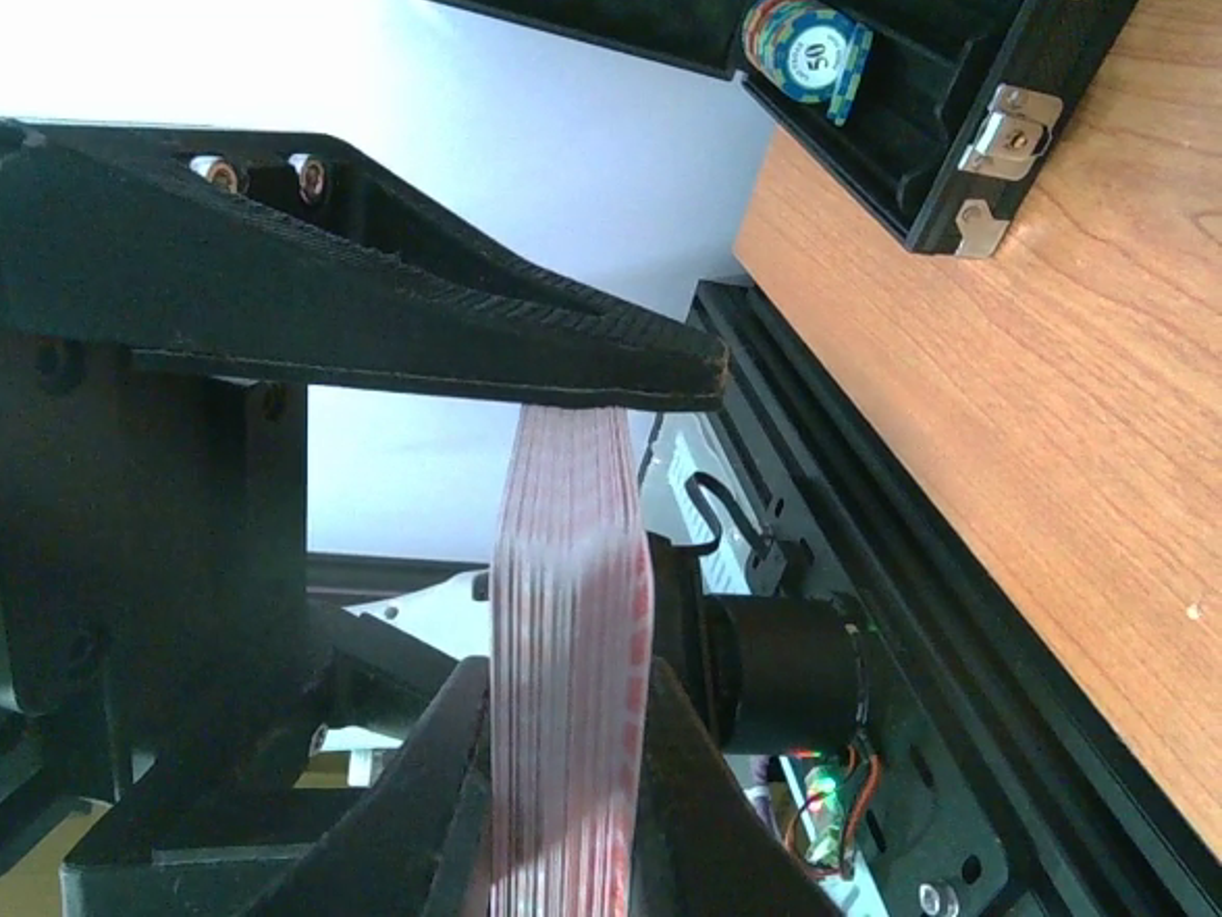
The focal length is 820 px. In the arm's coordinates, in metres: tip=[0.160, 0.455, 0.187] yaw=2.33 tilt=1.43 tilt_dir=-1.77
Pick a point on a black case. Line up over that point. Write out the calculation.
Black case: at (984, 48)
Going straight down, the gripper lands: right of the picture
Offset right in the picture ≈ -0.032 m
Offset up in the picture ≈ 0.201 m
Picture right, in the arm's axes = (cos(yaw), sin(yaw)) = (cos(2.33), sin(2.33)) = (-0.688, 0.725)
Picture up, in the arm's axes = (-sin(yaw), cos(yaw)) = (-0.725, -0.688)
Move = offset right * picture right + offset up * picture up = -0.032 * (-0.688, 0.725) + 0.201 * (-0.725, -0.688) = (-0.124, -0.161) m
Goal = tip + move = (0.160, 0.455) + (-0.124, -0.161) = (0.036, 0.294) m
Length of the move = sqrt((-0.124)^2 + (-0.161)^2) = 0.203 m
Lined up to begin with (within 0.02 m)? 0.203 >= 0.02, so no
